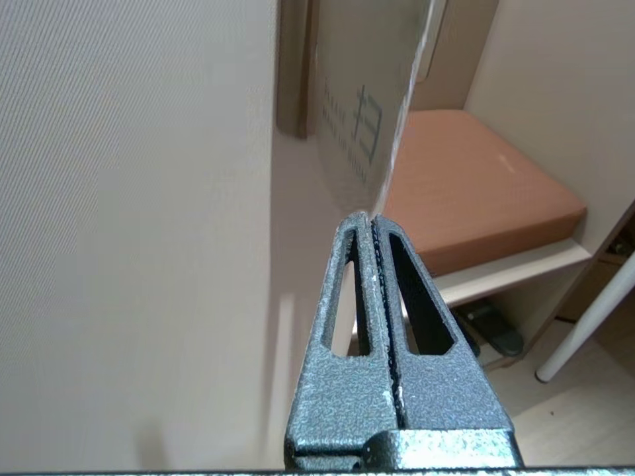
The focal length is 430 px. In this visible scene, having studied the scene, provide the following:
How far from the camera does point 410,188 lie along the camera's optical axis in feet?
2.670

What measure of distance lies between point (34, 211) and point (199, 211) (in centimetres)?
9.1

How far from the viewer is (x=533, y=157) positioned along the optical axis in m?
0.969

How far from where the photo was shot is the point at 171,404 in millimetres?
415

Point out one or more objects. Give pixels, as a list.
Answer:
- sign [356, 100]

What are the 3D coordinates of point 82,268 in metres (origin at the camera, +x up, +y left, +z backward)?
(-0.020, 0.149, -0.275)

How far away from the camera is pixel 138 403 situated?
1.278ft

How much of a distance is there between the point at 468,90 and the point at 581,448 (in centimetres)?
93.6

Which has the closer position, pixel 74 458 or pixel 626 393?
pixel 74 458

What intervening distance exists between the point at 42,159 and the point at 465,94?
108.5 centimetres

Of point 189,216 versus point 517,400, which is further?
point 517,400

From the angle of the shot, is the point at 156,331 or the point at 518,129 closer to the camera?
the point at 156,331

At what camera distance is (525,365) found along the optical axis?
1161 millimetres

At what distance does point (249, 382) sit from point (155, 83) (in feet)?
1.065

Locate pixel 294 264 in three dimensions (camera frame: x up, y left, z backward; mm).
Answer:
(-23, 19, -365)

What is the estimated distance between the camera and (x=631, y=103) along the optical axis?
752mm

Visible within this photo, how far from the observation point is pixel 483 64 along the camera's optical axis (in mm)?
1046

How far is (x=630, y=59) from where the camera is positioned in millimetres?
740
